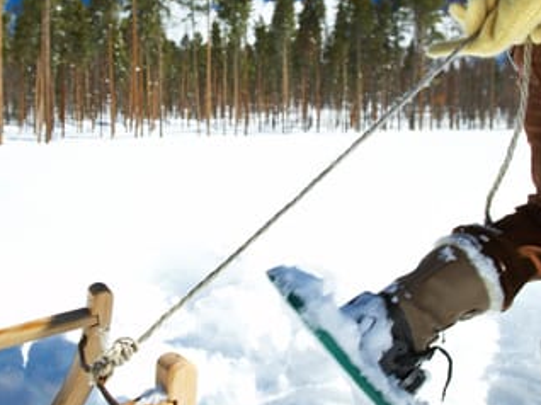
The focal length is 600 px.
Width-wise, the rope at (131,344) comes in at 0.4 in.
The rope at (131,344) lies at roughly 44.4 in from the camera.
